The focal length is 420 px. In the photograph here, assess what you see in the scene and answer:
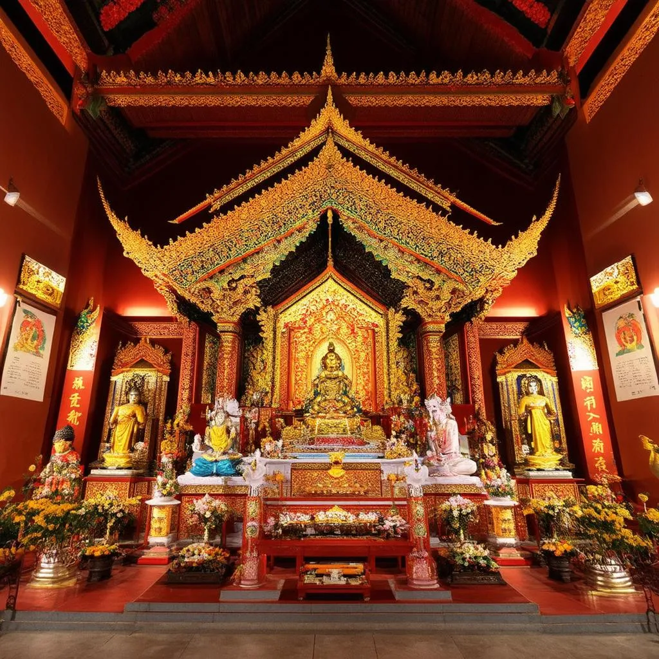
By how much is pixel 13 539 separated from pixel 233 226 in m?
4.96

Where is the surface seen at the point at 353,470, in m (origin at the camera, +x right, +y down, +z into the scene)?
(0.37, 2.16, 6.45)

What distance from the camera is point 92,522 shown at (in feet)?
16.5

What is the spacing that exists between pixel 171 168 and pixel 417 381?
25.1ft

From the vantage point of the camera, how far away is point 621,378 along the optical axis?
6.25 m

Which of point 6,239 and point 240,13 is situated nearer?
point 6,239

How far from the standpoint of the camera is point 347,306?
893 centimetres

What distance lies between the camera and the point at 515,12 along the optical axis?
8555mm

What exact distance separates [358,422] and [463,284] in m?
3.12

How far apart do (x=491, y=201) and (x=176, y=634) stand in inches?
382

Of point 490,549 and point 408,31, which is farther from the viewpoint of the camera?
point 408,31

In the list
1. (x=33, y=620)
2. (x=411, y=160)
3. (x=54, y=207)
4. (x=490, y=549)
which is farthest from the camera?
(x=411, y=160)

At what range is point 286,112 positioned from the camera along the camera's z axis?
9531 millimetres

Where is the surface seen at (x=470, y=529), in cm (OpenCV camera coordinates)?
(204, 289, 609)

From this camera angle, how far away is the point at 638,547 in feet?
13.6

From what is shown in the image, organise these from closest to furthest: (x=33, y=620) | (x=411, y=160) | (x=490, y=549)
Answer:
(x=33, y=620) → (x=490, y=549) → (x=411, y=160)

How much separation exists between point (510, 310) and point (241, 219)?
583 cm

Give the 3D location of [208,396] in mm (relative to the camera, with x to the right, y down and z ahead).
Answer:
(-2432, 1355, 8500)

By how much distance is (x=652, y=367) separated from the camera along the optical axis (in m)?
5.63

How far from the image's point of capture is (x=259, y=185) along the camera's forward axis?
9.73 metres

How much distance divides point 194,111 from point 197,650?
9.94 metres

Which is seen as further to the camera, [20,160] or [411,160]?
[411,160]

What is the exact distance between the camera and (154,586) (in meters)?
4.45
